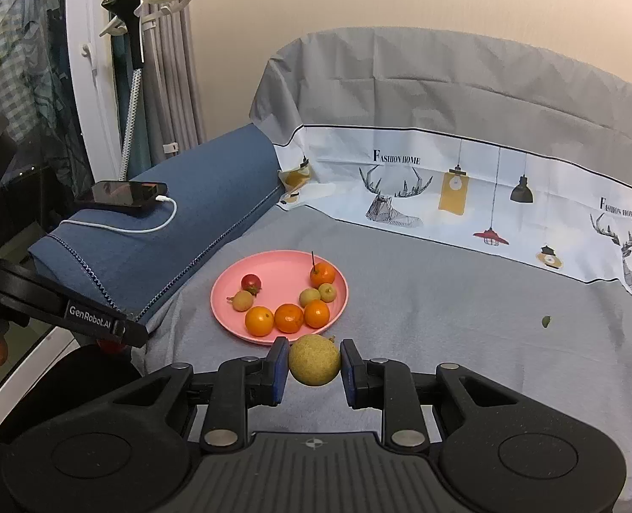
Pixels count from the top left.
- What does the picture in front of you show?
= A black gripper holds a round yellow-brown fruit above a grey-covered seat, with a pink plate of small fruits and a blue armrest behind it.
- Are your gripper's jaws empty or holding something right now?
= They are holding a round yellow-brown fruit.
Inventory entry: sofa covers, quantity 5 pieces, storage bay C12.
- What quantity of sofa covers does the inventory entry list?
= The entry lists 5 pieces.
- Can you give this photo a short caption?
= Gripper holding fruit over sofa
- Estimate, in the real 3D scene, the distance from the spot at pixel [285, 82] to the round yellow-brown fruit @ [314, 360]. I need it in inches. Number only.
= 30.7
- Give me the range from the camera to the pink plate @ [272, 267]. I need it in inches. Number only.
= 20.7
